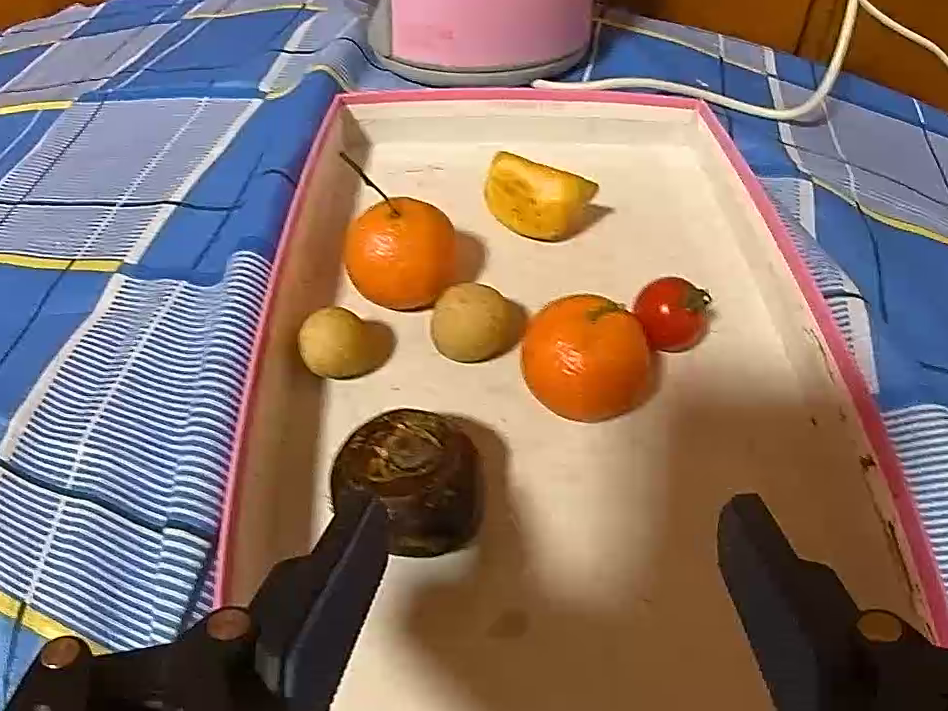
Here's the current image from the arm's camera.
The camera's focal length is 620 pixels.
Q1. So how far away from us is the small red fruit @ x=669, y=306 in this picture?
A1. Roughly 20.5 centimetres from the viewpoint.

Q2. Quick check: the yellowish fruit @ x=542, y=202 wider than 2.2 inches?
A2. no

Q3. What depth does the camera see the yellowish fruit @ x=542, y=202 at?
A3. Roughly 23.6 centimetres from the viewpoint.

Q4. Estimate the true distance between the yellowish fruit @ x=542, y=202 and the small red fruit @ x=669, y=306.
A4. Straight line: 6.8 centimetres.

